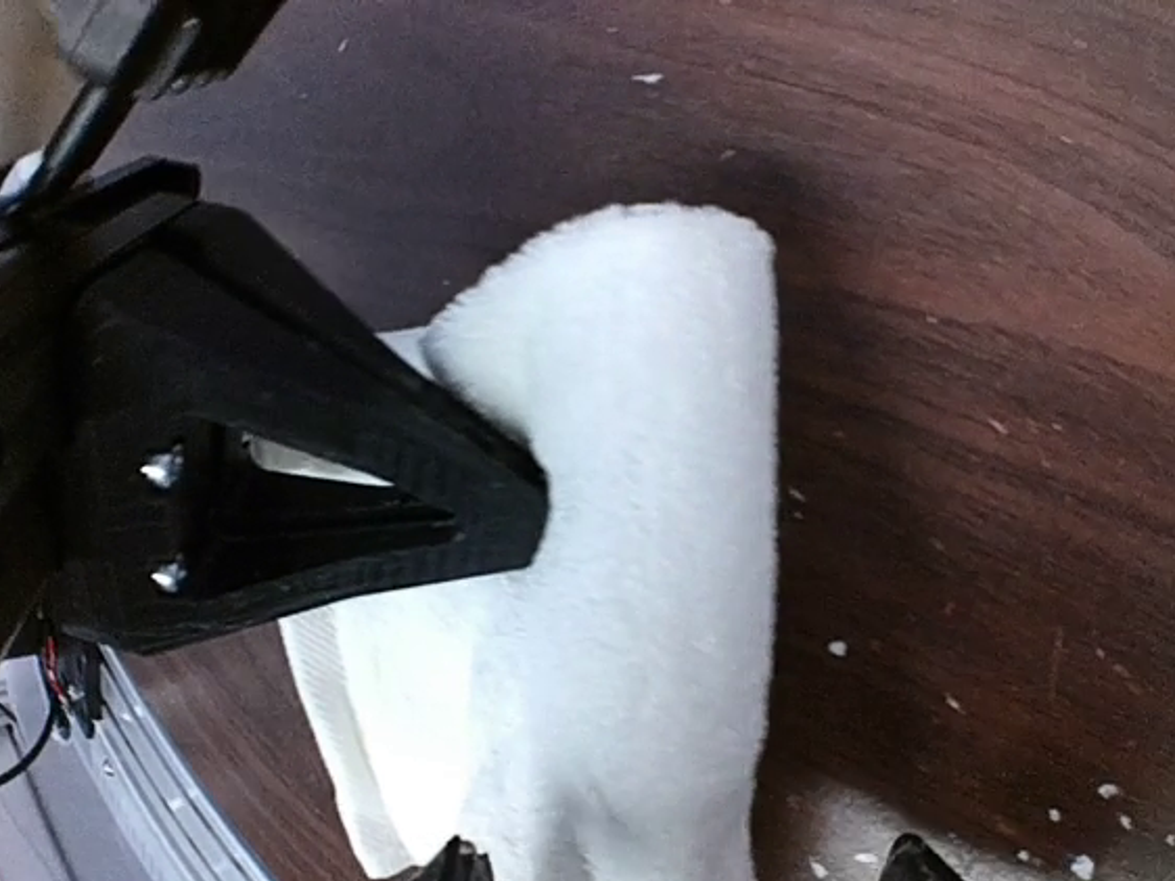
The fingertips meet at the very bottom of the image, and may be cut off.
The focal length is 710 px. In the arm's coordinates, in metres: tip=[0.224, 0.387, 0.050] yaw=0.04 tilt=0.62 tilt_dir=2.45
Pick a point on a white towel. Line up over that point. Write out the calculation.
White towel: at (561, 712)
Going straight down, the gripper lands at: (702, 859)
Offset right in the image ≈ -0.023 m
Offset up in the image ≈ 0.021 m
Image right, in the arm's axes = (cos(yaw), sin(yaw)) = (cos(0.04), sin(0.04)) = (0.999, 0.040)
Image up, in the arm's axes = (-sin(yaw), cos(yaw)) = (-0.040, 0.999)
Move = offset right * image right + offset up * image up = -0.023 * (0.999, 0.040) + 0.021 * (-0.040, 0.999) = (-0.024, 0.020) m
Goal = tip + move = (0.224, 0.387) + (-0.024, 0.020) = (0.200, 0.407) m
Length of the move = sqrt((-0.024)^2 + 0.020^2) = 0.031 m
Lined up before moving (within 0.02 m)? 0.031 >= 0.02, so no
